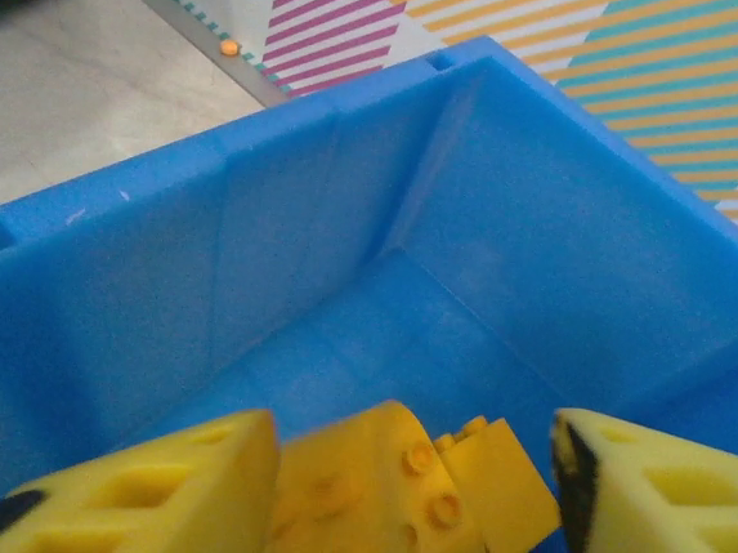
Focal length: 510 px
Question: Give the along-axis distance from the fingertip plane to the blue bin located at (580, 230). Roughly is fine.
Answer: About 10 cm

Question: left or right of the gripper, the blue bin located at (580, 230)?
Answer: Right

